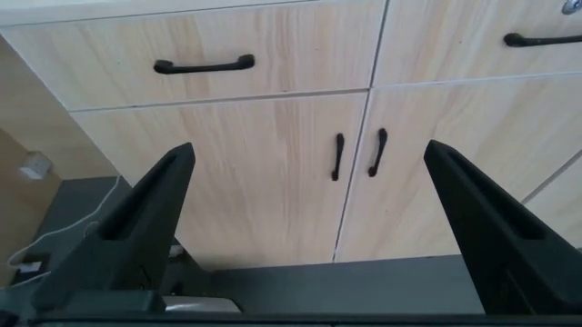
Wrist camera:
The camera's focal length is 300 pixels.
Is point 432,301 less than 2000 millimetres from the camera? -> yes
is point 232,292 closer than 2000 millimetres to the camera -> yes
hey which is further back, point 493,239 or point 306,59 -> point 306,59
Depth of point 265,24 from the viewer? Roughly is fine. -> 333 millimetres
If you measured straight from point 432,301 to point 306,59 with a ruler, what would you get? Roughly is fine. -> 941 millimetres
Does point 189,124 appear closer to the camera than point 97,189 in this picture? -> yes
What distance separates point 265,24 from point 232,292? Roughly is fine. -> 939 millimetres
